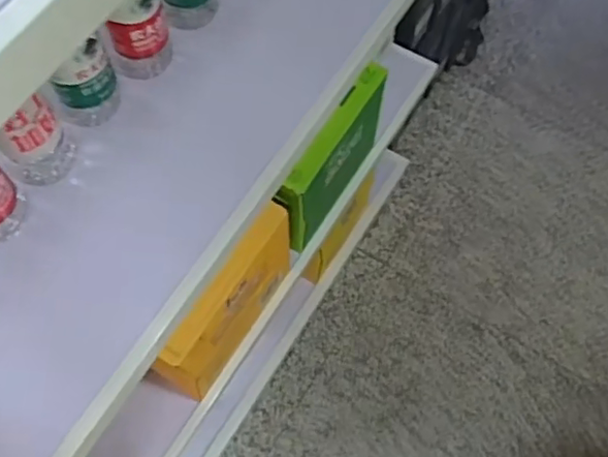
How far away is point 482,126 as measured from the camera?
5.410 ft

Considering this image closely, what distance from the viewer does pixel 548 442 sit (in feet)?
4.38

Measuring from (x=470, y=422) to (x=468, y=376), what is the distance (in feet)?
0.31

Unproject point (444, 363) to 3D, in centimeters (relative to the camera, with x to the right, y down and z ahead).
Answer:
(30.7, 29.4, 139.0)

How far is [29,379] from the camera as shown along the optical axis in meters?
0.60

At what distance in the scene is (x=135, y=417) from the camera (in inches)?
34.05

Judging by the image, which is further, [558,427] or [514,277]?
[514,277]

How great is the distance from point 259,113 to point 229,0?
141 mm

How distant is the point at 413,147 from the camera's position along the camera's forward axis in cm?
163.3

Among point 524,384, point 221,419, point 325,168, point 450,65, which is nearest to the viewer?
point 325,168

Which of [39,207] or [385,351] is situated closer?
[39,207]

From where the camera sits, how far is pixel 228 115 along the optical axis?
2.299 feet

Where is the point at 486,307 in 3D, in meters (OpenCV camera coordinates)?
(0.415, 0.180, 1.446)

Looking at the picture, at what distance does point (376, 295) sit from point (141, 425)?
70.4 cm

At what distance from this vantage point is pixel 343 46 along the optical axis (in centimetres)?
72.1

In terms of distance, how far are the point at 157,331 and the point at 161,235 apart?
117mm

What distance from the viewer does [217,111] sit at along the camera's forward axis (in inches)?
27.59

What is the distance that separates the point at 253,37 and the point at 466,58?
116.7 cm

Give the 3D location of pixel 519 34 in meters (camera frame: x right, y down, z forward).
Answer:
(0.607, -0.545, 1.790)

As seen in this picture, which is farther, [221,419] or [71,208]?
[221,419]

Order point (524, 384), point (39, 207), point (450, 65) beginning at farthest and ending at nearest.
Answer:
point (450, 65) → point (524, 384) → point (39, 207)

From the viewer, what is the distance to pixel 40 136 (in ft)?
1.87

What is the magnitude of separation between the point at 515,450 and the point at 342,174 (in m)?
0.75
